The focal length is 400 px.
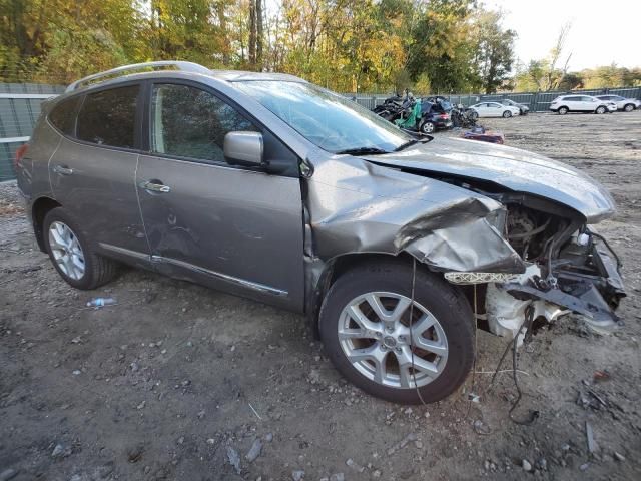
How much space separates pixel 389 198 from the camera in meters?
1.96

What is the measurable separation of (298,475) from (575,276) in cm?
175

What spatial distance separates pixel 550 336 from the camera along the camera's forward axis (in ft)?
8.97

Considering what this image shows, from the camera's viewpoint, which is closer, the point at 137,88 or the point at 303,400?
the point at 303,400

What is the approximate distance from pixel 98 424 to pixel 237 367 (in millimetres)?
809

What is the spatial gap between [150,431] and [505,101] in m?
33.5

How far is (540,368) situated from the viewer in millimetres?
2445

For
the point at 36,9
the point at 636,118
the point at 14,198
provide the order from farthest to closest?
1. the point at 636,118
2. the point at 36,9
3. the point at 14,198

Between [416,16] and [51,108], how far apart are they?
37906mm

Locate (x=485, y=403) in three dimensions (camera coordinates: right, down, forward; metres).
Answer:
(0.91, 0.90, 2.20)

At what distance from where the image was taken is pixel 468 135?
16.5ft

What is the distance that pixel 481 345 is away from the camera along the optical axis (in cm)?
266

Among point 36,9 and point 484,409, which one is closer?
point 484,409

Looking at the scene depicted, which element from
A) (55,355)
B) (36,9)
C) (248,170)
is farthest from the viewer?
(36,9)

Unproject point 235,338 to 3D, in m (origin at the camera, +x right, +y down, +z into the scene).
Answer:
(-0.61, 0.70, 2.86)

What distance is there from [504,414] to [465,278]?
2.81 feet

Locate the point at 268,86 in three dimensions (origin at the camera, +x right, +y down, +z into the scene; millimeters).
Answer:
(-357, -1063, 2752)

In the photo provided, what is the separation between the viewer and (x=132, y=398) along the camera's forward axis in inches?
92.7

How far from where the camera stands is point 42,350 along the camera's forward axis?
9.23ft

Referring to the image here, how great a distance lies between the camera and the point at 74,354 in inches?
109

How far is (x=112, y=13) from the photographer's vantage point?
36.4 ft

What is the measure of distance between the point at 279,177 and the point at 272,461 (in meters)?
1.45

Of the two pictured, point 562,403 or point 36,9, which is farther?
point 36,9
